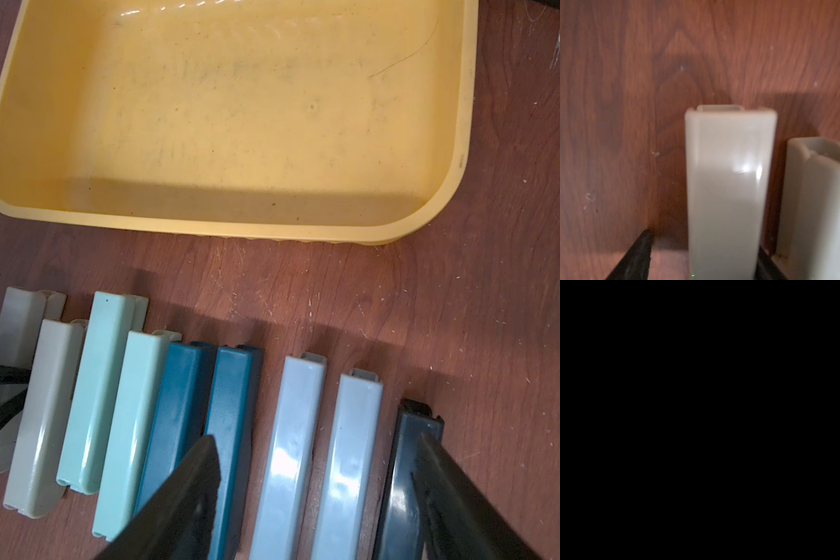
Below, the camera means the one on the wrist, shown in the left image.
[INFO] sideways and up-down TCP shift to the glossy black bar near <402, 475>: Right: 4.5 centimetres, down: 8.8 centimetres
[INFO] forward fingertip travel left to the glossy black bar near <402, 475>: 5.1 centimetres
